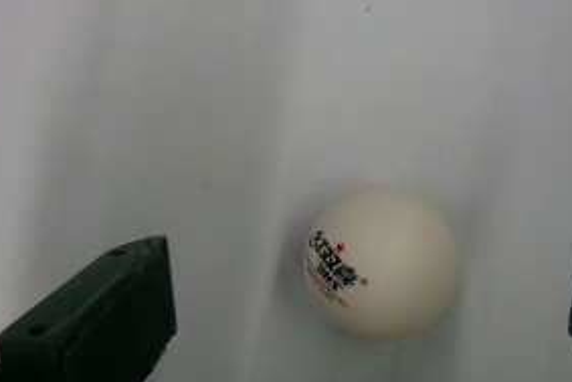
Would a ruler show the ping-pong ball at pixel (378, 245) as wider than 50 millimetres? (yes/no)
no
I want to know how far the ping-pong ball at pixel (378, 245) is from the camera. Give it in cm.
9.8 centimetres
